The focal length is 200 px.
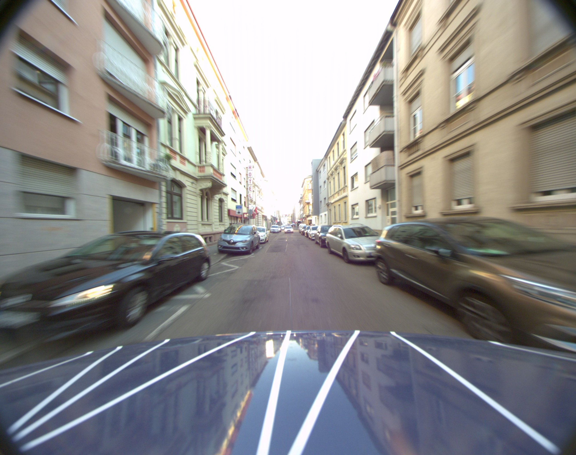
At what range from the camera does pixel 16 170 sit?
14.7 ft

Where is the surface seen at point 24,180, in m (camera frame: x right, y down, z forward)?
(-6.08, -1.14, 4.65)

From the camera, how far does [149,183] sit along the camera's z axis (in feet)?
27.7

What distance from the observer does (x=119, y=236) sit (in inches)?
346

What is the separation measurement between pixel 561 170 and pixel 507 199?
1.10 m

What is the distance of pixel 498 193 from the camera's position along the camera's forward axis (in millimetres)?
5739

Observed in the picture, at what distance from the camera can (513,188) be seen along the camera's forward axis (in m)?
5.37

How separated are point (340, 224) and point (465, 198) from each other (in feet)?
55.2

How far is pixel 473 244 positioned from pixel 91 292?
21.3 ft

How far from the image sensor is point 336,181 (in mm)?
25261

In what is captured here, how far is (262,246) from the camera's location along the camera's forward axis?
1647cm

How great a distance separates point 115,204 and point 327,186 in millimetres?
27268

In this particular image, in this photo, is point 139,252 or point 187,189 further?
point 187,189

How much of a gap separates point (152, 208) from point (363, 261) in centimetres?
895

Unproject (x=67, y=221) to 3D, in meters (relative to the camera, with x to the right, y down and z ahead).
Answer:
(-6.09, -0.22, 5.56)

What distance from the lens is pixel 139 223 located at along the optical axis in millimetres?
8770

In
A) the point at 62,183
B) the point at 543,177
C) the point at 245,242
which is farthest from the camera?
the point at 245,242

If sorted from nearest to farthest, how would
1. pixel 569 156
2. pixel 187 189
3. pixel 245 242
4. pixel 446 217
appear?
pixel 569 156, pixel 446 217, pixel 245 242, pixel 187 189

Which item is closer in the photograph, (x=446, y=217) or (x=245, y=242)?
(x=446, y=217)

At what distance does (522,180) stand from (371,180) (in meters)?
7.89

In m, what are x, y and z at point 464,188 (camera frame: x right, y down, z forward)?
(6.12, -1.45, 7.05)

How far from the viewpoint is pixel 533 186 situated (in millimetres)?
5054

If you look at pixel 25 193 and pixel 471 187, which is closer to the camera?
pixel 25 193
